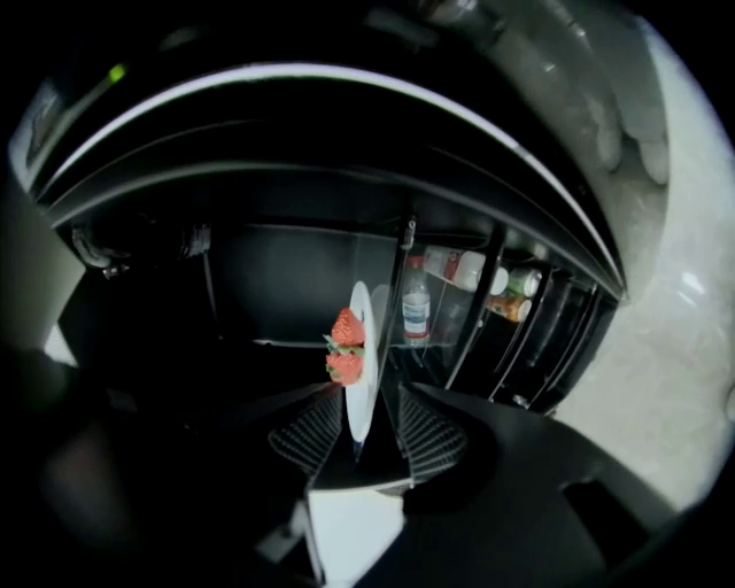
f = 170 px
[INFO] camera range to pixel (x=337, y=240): 34.7 centimeters.
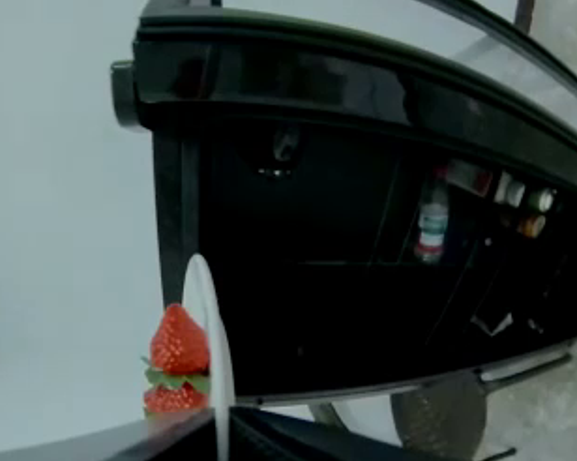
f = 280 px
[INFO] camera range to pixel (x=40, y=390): 65.9 centimeters.
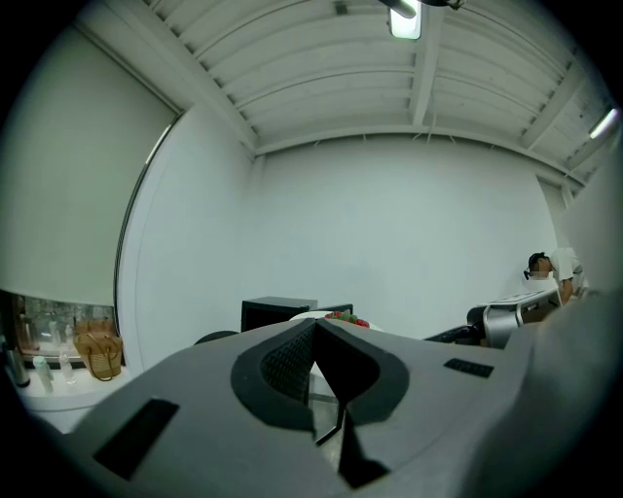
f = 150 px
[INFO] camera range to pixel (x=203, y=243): 105.9 centimeters.
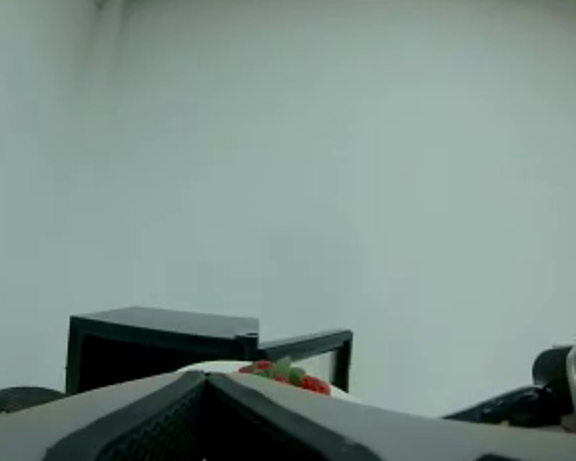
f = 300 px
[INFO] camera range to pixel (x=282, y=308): 104.6 centimeters.
